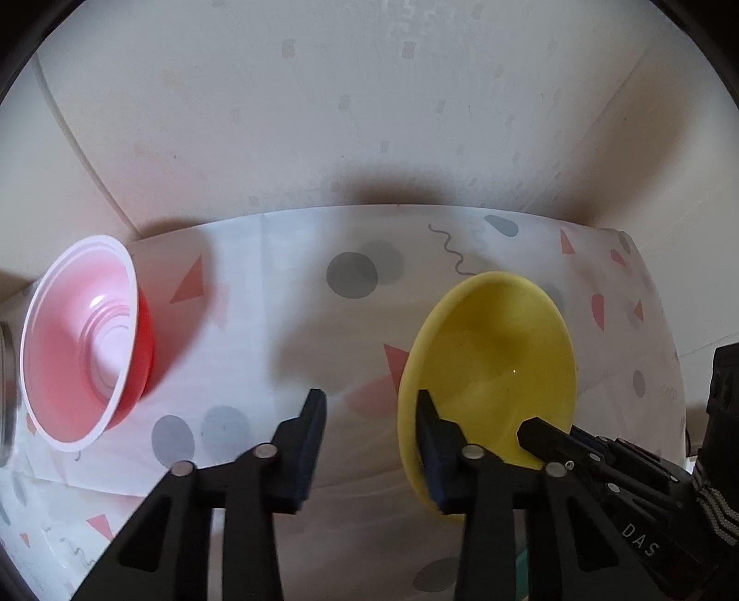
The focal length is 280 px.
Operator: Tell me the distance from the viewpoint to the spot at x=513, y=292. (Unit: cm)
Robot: 12.7
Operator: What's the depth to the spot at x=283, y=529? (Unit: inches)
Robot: 4.8
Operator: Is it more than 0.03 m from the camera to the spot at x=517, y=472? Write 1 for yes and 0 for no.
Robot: 1
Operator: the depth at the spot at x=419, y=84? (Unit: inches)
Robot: 4.7
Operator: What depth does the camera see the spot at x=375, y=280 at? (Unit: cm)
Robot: 17.9
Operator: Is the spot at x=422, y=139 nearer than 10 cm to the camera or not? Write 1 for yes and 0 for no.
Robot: 0
